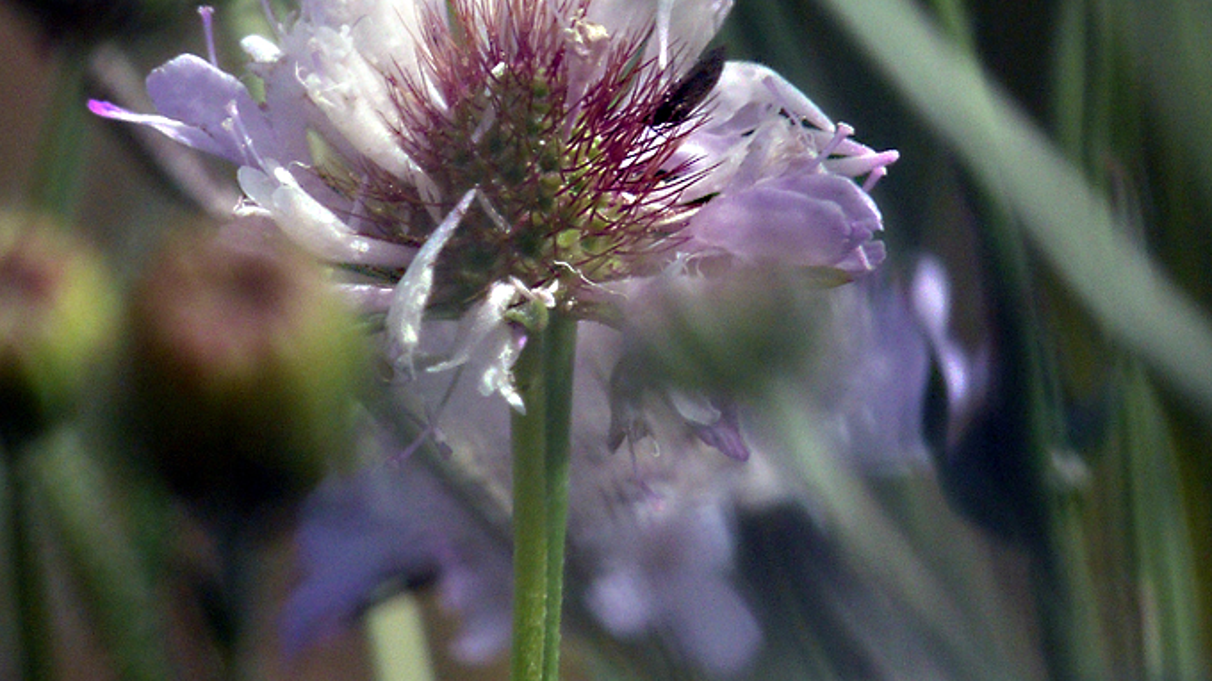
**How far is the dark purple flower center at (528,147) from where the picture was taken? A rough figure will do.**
9cm or so.

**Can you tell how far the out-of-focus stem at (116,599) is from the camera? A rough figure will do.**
Close to 8cm.

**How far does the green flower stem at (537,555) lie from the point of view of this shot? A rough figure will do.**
The depth is 8cm.

